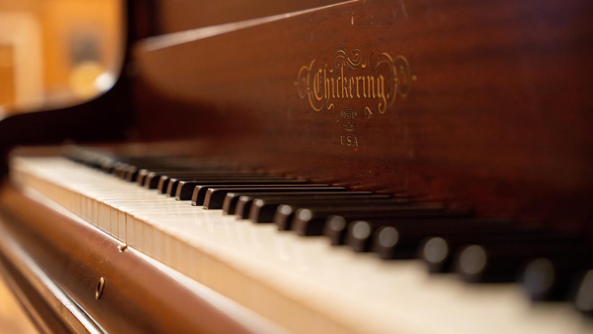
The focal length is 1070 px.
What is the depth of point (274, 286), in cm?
39.4
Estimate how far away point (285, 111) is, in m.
0.67
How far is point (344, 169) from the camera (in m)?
0.58
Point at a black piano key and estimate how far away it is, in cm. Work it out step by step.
Location: (359, 211)
Edge pixels: (277, 212), (449, 210)
Span in the image = √((449 - 277)² + (212 - 210)²) = 172 px
Actual span ≈ 7.5 cm
Depth = focal length × actual span / span in the image = 1070 × 7.5 / 172 = 46.7 cm
